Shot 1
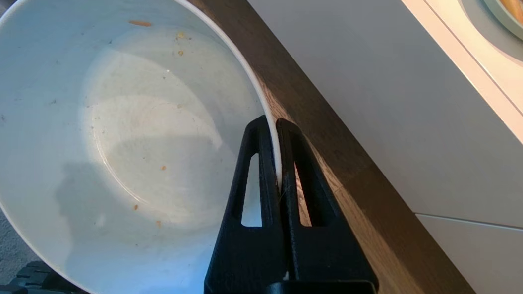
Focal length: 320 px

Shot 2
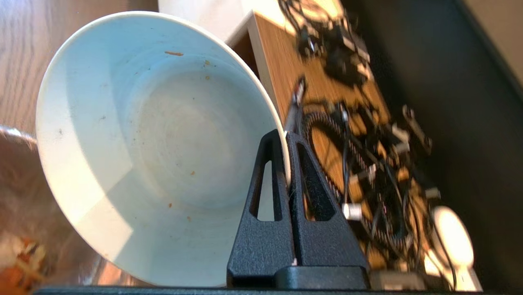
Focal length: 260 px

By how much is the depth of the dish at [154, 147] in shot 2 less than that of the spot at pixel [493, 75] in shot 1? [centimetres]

13.3 centimetres

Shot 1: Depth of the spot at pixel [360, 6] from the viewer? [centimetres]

35.4 centimetres

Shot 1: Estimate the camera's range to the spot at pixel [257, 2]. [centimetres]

57.9 centimetres

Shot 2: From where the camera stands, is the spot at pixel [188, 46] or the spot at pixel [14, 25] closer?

The spot at pixel [188, 46]

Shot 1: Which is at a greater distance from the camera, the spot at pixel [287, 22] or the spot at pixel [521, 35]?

The spot at pixel [287, 22]

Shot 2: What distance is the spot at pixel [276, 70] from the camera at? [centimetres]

35.2 centimetres

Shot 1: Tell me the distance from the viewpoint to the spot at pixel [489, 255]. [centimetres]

46.6 centimetres

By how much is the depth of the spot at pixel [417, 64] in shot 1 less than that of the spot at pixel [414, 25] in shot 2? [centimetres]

28.7 centimetres

